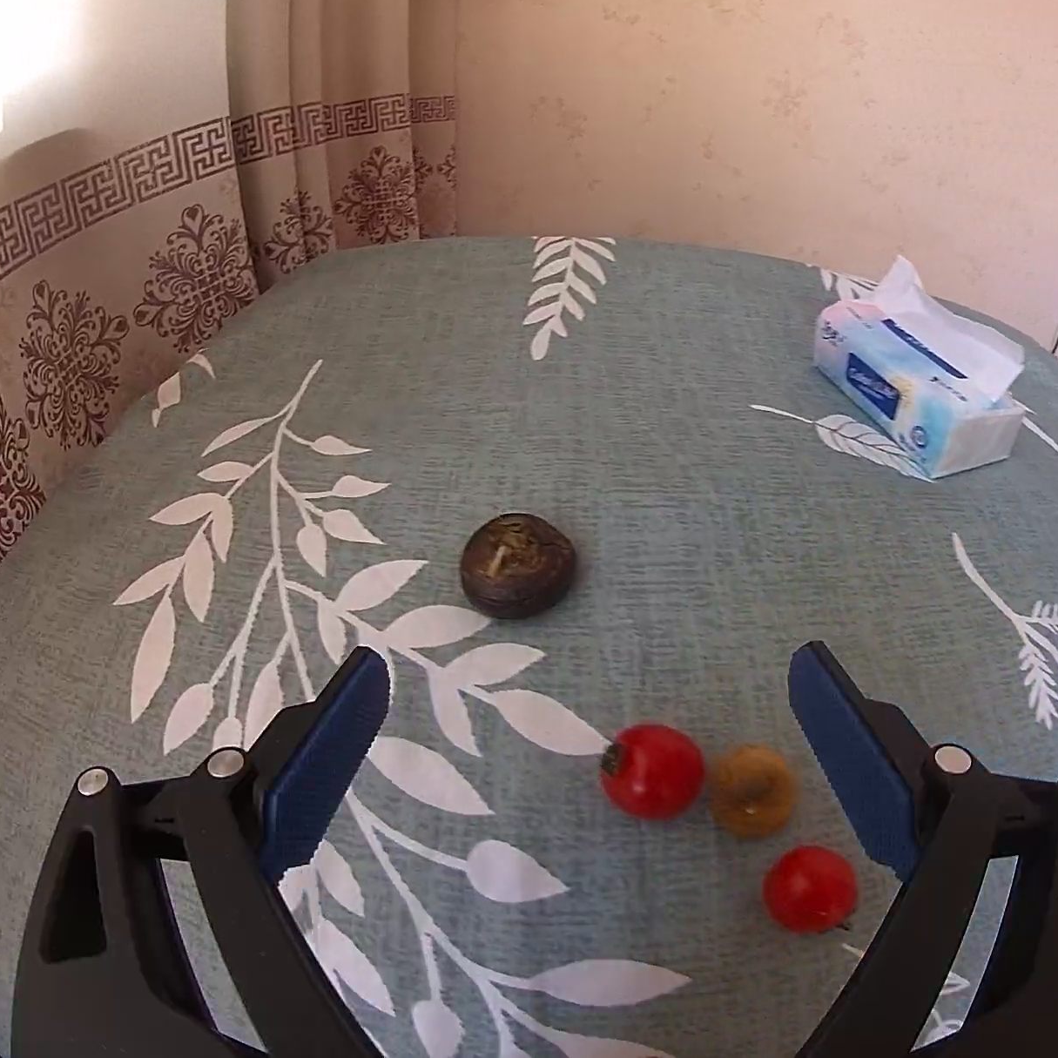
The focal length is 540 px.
Prompt: If you resized a life-size image of the tissue box located at column 872, row 356 to match the actual dimensions of the red fruit located at column 654, row 764, would you be shrinking it?
a: yes b: no
Response: a

Prompt: Of the two upright gridlines in a rule-of-thirds overlay, which one, right or left, is closer to the tissue box located at column 872, row 356?
a: right b: left
Response: a

Prompt: Which way does the tissue box located at column 872, row 356 travel if it's shoved outward, away from the photo's middle, left or right?
a: left b: right
Response: b

